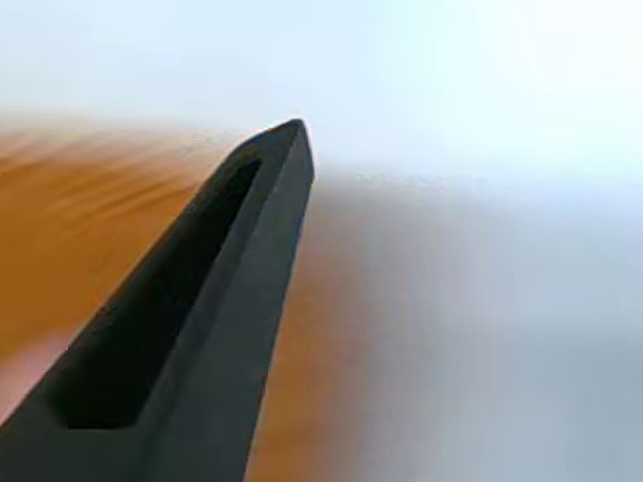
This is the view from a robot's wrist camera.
- Tell me the distance from the camera to point (514, 372).
- 300mm.
- Compare the depth of point (453, 167) and point (106, 167); which is closer to the camera?
- Point (453, 167).
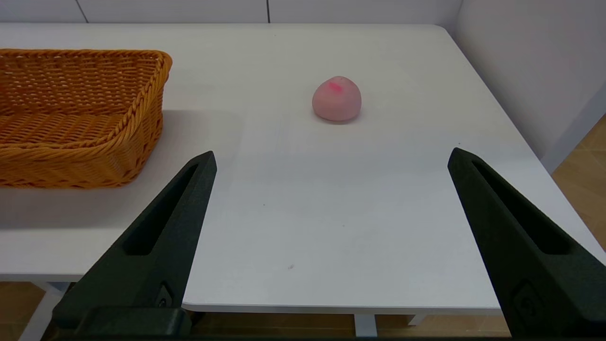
- Tell me the distance from the camera to point (341, 135).
- 377mm.
- Compare the depth of point (325, 284) and the peach at (336, 98); which is closer to the camera?
- Point (325, 284).
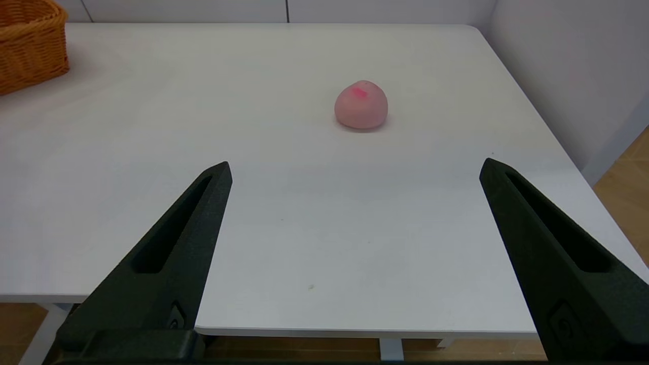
- Tell me the distance from the camera to the basket at (30, 46).
- 436mm.
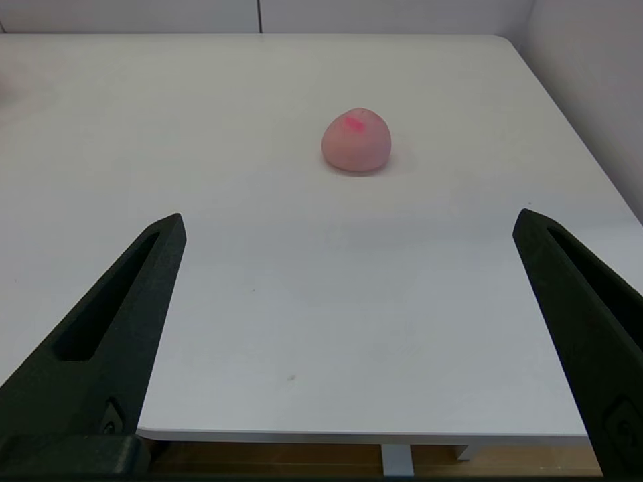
- Tell me the distance from the camera to point (640, 206).
- 380mm.
